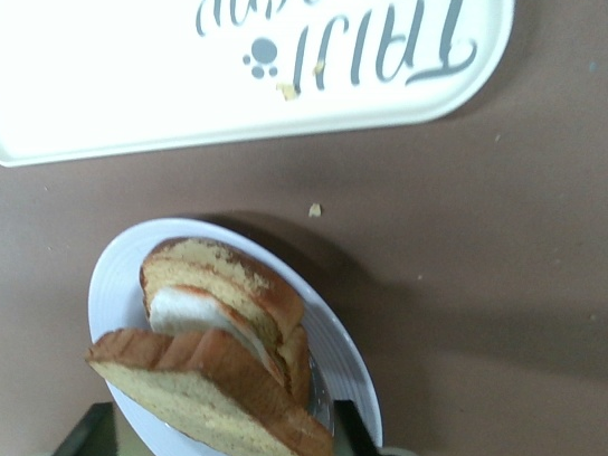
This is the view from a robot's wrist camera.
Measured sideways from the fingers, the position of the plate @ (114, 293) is 8.3 centimeters left.
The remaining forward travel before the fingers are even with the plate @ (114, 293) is 13.6 centimeters.
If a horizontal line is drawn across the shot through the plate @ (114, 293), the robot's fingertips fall below it.
